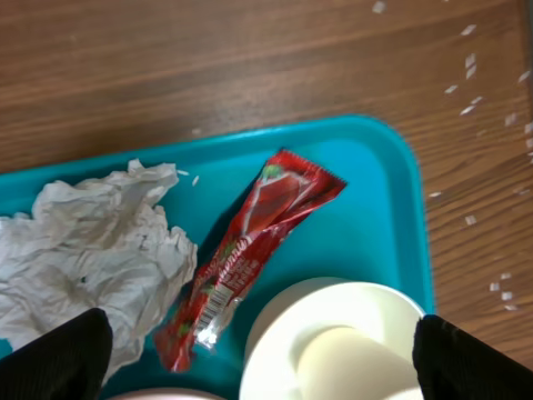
From the viewpoint of the camera, is the teal tray at pixel [358, 242] to the right or left of the white tissue?
right
Advancing 110 mm: do the gripper fingertips stop short of the teal tray at pixel [358, 242]? Yes or no?
yes
